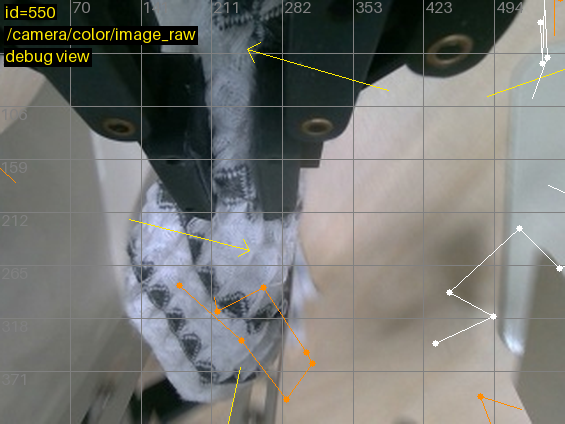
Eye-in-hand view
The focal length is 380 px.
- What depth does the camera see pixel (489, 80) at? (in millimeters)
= 129
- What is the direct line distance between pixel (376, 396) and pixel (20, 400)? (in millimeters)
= 172
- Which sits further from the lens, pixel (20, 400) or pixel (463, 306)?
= pixel (463, 306)
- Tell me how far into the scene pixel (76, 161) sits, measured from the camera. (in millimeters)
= 149
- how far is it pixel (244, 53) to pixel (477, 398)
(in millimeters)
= 218
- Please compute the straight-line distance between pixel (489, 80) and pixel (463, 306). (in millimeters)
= 101
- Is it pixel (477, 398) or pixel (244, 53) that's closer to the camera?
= pixel (244, 53)
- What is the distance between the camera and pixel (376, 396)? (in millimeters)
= 216
